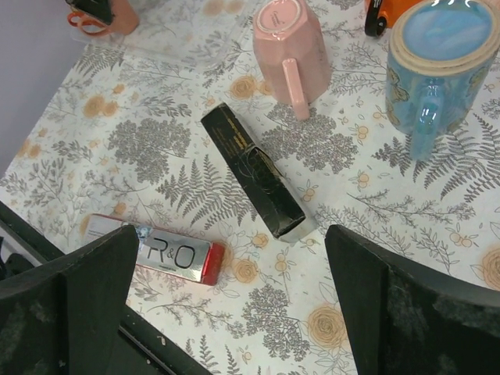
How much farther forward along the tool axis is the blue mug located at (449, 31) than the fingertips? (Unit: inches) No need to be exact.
8 in ahead.
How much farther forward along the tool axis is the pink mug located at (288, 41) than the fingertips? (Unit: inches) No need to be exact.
10 in ahead.
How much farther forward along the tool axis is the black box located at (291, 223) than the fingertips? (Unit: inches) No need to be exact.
4 in ahead.
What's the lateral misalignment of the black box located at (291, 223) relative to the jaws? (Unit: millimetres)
Just about 59 mm to the right.
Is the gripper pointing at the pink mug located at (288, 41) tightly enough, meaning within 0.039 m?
No.
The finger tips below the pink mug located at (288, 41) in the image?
Yes.
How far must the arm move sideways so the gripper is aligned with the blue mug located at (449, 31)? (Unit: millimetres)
Maybe 182 mm to the right.
